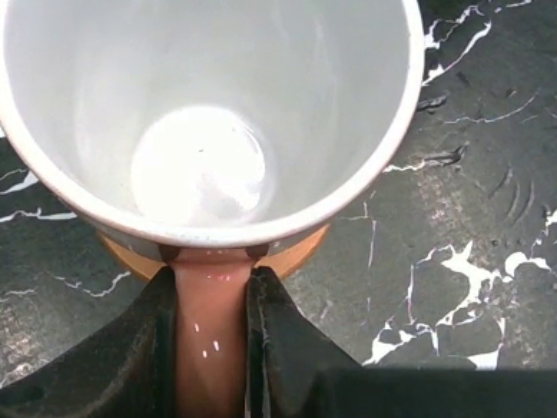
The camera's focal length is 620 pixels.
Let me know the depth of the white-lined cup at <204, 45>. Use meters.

0.159

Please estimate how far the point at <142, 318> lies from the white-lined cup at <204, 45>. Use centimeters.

8.1

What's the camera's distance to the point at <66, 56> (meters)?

0.131

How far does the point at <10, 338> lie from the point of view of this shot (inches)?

7.9

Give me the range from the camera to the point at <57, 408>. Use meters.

0.065

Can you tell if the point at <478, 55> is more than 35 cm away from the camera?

no

